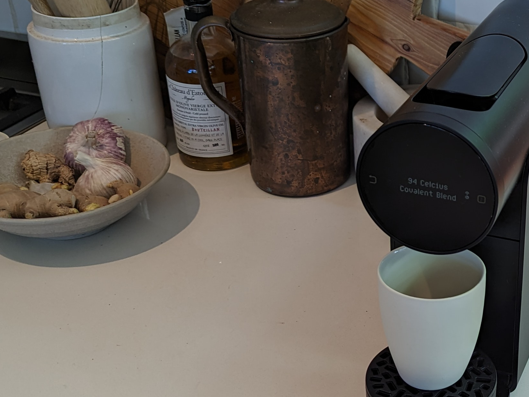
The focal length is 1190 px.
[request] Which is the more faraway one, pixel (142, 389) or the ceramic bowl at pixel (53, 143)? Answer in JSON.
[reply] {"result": "ceramic bowl at pixel (53, 143)"}
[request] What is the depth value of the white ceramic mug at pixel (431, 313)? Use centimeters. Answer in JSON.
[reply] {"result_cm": 84.8}
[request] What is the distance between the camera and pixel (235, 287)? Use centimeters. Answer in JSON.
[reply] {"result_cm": 106.5}
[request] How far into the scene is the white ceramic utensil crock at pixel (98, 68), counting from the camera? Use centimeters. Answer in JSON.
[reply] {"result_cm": 119.2}
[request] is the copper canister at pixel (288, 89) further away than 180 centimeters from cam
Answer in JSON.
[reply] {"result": false}
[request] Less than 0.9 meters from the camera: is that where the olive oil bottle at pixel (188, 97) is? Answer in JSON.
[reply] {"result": false}
